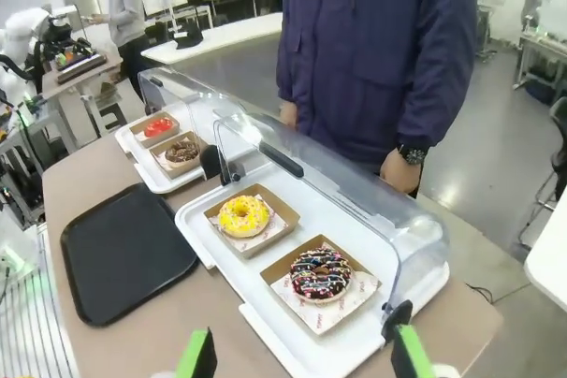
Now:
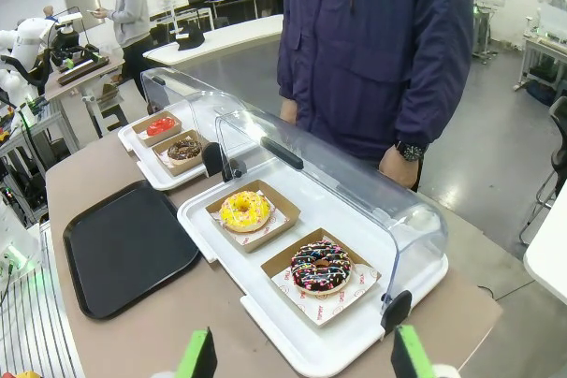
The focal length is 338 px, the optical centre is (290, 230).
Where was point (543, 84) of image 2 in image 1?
[542, 84]
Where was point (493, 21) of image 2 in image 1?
[493, 20]
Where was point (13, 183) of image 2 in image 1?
[11, 183]
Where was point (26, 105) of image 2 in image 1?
[24, 104]
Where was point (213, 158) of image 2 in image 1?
[211, 161]
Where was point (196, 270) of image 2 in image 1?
[195, 276]
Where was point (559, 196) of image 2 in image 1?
[561, 199]
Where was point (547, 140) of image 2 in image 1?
[547, 140]
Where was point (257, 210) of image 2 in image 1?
[256, 216]
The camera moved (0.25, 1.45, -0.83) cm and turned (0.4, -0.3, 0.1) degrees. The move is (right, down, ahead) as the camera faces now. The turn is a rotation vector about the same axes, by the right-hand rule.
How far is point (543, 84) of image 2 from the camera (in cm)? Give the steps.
Same point in image 1: (542, 84)
Lens distortion: too large to triangulate
Estimated depth ~ 279.8 cm
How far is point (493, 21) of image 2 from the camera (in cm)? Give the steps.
Same point in image 1: (493, 20)
Lens distortion: too large to triangulate
Estimated depth ~ 363.1 cm
